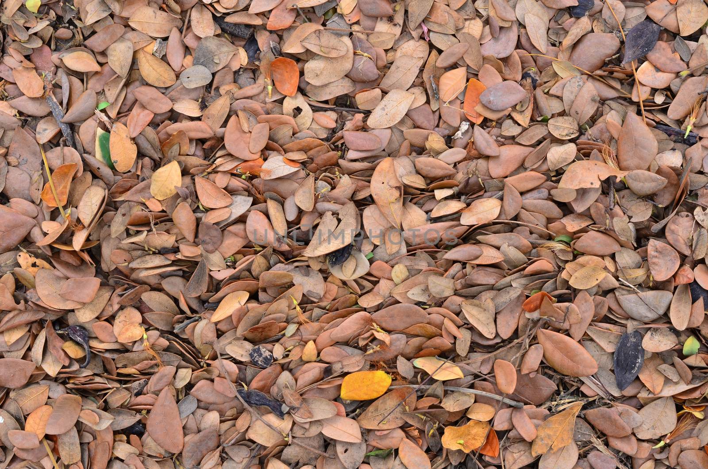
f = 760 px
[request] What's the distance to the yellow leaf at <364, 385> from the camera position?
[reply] It's about 48.5 cm away.
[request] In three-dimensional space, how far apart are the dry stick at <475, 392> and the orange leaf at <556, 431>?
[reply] Just about 5.6 cm.
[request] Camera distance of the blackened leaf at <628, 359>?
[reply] I'd estimate 48.5 cm.
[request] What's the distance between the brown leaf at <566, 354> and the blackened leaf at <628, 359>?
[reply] Roughly 4.1 cm.
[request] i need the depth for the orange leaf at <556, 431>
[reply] I'd estimate 48.0 cm.
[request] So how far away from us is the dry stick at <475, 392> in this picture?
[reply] 48.3 cm or so.
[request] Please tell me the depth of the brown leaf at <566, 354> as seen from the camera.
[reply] About 48.2 cm from the camera.
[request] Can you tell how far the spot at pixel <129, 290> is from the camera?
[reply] Estimated at 51.1 cm.
